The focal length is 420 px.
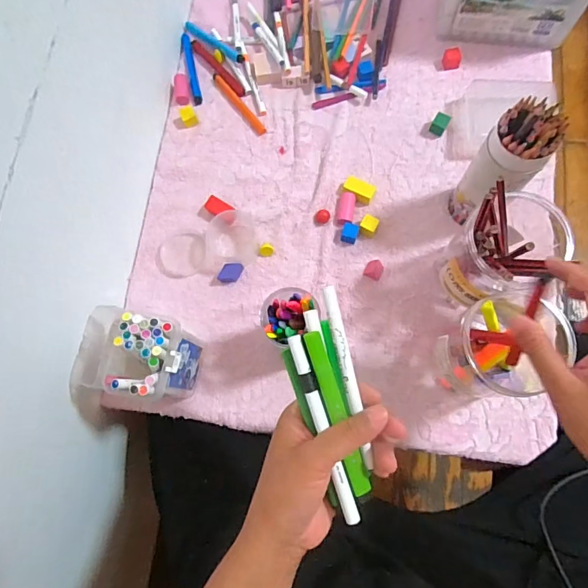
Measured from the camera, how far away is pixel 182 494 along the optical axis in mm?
564

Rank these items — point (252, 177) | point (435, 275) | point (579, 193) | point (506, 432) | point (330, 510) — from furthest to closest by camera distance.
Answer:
point (579, 193)
point (252, 177)
point (435, 275)
point (506, 432)
point (330, 510)

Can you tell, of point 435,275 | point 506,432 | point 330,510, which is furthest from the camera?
point 435,275

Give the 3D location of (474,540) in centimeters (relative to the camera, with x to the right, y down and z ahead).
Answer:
(18.7, 25.5, 43.9)

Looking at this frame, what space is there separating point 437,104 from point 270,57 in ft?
0.838

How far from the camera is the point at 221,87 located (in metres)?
0.642

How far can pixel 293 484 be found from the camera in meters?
0.277

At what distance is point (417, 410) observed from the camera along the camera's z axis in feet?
1.664

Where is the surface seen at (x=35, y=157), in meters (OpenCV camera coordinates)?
(-0.239, -0.126, 0.393)

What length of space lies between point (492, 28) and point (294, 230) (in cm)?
40.8

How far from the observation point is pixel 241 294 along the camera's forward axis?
21.98 inches

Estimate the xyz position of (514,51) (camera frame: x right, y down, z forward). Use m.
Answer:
(0.327, -0.359, 0.628)

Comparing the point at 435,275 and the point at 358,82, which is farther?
the point at 358,82

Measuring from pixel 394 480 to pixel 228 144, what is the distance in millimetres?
755

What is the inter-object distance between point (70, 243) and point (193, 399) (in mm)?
230

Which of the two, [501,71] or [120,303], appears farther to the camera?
[501,71]

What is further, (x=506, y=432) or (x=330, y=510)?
(x=506, y=432)

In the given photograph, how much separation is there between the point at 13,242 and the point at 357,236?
15.15 inches

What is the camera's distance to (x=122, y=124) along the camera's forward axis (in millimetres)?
531

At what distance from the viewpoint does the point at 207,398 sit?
527 millimetres

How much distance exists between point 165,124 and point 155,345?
0.382 m

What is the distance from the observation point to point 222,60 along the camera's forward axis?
2.122 feet

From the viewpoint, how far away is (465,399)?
0.501 m
